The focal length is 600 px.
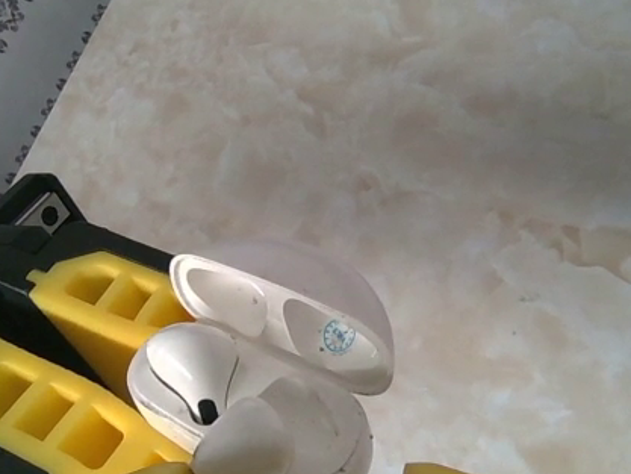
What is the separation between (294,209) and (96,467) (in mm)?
316

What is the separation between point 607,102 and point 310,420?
1.028 ft

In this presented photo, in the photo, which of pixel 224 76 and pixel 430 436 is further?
pixel 224 76

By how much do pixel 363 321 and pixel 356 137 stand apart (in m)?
0.329

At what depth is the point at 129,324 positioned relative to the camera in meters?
0.131

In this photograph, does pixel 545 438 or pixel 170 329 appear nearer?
pixel 170 329

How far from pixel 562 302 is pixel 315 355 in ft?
0.828

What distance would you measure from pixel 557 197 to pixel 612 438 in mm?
131

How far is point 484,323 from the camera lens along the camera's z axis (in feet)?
1.107

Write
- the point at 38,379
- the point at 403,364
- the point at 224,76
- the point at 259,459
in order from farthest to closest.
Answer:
the point at 224,76 > the point at 403,364 > the point at 38,379 > the point at 259,459

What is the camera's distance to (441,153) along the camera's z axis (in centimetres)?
38.2

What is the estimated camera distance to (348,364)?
0.104 meters

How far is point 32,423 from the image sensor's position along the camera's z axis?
0.382 feet

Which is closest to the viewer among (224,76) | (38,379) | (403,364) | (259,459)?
(259,459)

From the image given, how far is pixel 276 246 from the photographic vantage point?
0.110 m

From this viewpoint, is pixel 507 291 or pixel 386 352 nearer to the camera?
pixel 386 352

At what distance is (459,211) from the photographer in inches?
14.37

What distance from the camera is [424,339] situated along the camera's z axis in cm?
35.0

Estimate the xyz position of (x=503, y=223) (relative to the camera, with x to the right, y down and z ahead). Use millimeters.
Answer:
(109, -8, 350)

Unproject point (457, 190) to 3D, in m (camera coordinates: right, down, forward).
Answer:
(0.087, -0.028, 0.370)

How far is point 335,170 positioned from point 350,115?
0.041 m

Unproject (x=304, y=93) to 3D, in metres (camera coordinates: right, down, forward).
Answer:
(-0.008, -0.106, 0.449)

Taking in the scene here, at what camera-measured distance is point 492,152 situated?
1.202 ft
